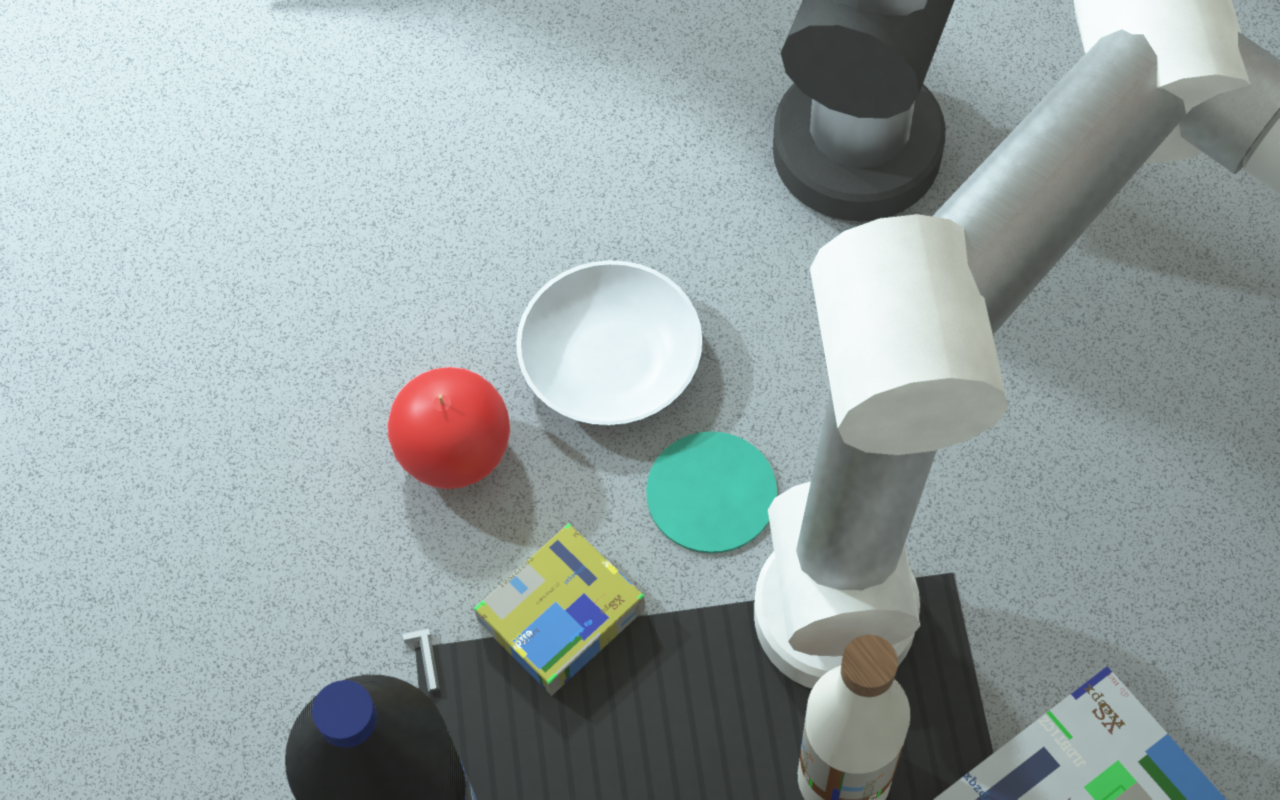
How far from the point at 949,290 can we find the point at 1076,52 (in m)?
0.65

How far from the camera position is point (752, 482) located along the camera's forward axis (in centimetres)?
135.6

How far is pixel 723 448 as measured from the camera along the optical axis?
136.8 centimetres

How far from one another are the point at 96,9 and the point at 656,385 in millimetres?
564

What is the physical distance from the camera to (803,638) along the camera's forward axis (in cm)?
120.9

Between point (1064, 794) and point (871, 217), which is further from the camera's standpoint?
point (871, 217)

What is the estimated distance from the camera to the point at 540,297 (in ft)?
4.59

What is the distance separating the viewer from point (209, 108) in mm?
1515

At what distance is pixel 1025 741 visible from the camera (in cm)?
125.3

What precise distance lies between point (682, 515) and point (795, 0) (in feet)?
1.48

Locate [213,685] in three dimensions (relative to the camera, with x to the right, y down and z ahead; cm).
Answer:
(-28.5, 19.1, 130.8)

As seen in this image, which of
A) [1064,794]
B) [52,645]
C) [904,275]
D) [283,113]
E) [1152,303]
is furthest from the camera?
[283,113]

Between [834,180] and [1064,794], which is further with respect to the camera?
[834,180]

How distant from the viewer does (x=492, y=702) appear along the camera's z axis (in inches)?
50.99

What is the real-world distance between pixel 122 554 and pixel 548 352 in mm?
328

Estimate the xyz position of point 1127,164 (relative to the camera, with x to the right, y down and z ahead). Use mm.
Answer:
(252, -122, 1012)

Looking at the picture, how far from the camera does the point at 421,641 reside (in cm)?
131.0
